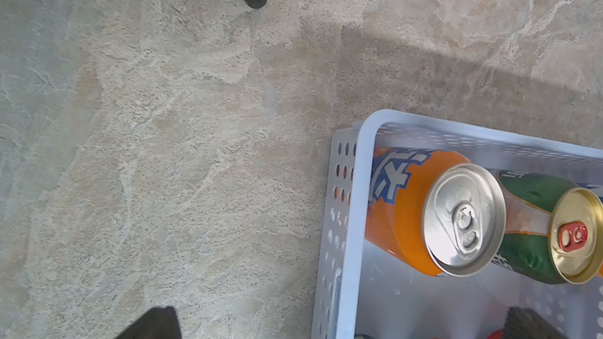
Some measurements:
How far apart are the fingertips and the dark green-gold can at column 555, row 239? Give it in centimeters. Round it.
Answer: 17
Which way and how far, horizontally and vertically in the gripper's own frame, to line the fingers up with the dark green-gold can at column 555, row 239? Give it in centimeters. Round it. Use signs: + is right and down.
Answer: (12, 6)
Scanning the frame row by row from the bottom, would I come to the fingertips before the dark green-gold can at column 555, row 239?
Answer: yes
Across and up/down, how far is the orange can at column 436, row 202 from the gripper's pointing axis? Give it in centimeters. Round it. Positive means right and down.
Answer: (5, 3)
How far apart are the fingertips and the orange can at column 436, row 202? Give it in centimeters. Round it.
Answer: 9
